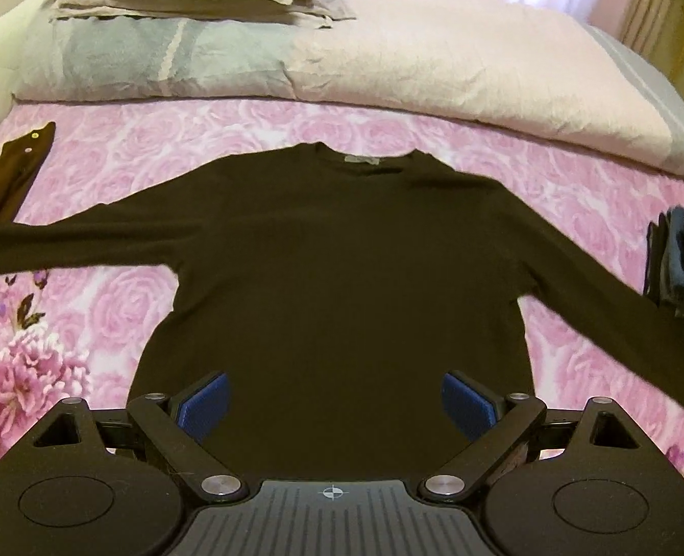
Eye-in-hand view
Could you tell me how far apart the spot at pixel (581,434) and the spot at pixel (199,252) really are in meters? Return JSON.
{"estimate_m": 0.492}
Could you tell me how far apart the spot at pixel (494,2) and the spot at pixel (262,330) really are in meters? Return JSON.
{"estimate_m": 1.131}
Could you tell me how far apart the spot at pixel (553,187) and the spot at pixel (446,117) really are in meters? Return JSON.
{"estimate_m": 0.242}
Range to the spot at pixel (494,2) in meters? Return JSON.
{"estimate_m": 0.844}
